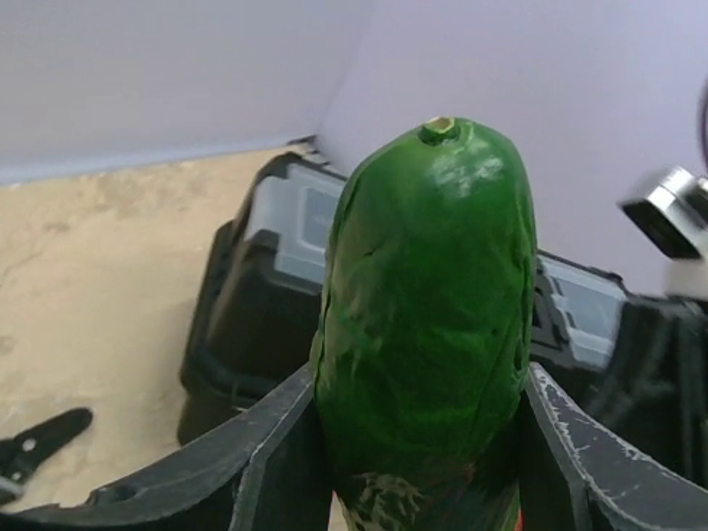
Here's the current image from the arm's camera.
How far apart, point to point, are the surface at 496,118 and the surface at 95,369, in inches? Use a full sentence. The segment joining the surface at 496,118 and the surface at 95,369 has a length of 22.7 in.
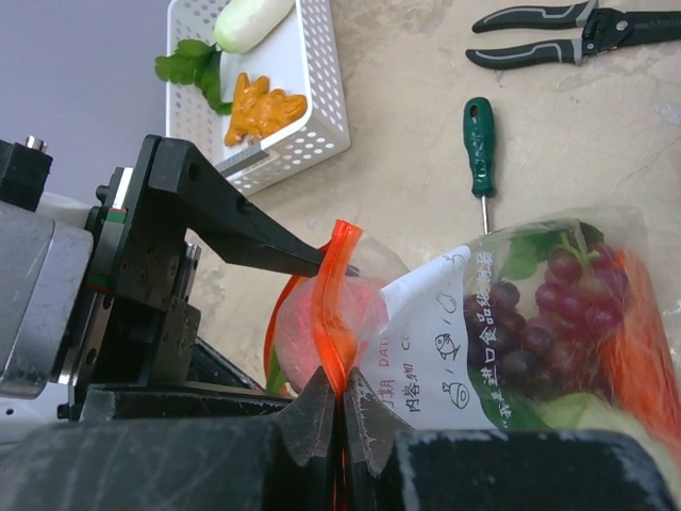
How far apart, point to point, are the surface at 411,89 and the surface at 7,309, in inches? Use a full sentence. The segment joining the surface at 411,89 and the surface at 7,309 has a length of 17.0 in.
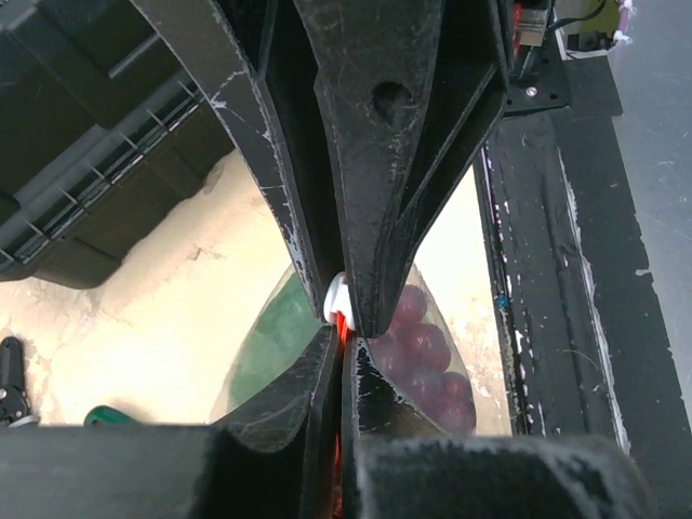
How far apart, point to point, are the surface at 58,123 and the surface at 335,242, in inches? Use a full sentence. The segment joining the surface at 58,123 and the surface at 335,242 has a length of 10.8 in.
